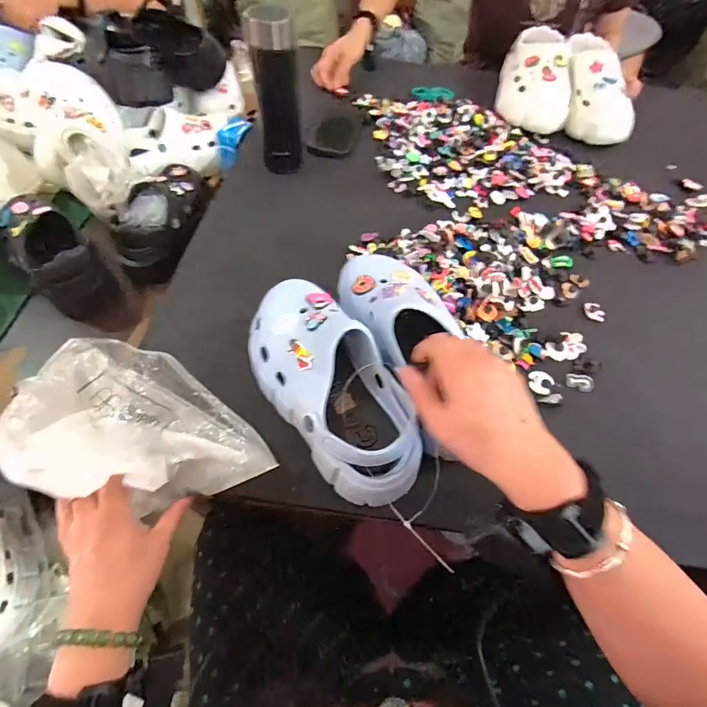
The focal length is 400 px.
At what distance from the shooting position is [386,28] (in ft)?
6.58

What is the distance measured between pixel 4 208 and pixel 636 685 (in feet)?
3.12

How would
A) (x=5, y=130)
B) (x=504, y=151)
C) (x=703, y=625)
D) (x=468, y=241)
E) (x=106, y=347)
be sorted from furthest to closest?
1. (x=5, y=130)
2. (x=504, y=151)
3. (x=468, y=241)
4. (x=106, y=347)
5. (x=703, y=625)

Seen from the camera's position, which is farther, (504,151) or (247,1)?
(247,1)

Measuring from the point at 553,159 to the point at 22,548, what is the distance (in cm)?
107.2

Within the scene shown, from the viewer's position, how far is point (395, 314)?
380mm

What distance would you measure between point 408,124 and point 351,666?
2.742 feet

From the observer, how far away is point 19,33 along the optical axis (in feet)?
2.90

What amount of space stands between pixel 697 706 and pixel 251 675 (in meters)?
0.41

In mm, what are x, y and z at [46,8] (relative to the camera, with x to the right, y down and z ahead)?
(-682, -769, 891)

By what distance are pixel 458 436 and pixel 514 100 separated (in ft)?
2.42

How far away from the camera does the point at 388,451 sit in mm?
351

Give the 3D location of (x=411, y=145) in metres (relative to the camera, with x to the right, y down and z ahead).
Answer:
(0.105, -0.374, 0.721)

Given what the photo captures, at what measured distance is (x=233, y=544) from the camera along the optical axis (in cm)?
53.0

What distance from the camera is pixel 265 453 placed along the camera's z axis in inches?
15.40

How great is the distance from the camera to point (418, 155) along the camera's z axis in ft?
2.30

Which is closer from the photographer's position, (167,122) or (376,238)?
(376,238)

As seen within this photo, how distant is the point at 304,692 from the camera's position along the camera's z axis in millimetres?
445

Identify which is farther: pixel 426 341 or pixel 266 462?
pixel 266 462

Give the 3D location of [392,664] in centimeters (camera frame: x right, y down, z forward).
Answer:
(4.5, 35.6, 45.9)

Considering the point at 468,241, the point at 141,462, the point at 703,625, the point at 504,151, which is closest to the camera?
the point at 703,625

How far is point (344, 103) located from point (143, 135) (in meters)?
0.40

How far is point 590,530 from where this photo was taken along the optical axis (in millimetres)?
269
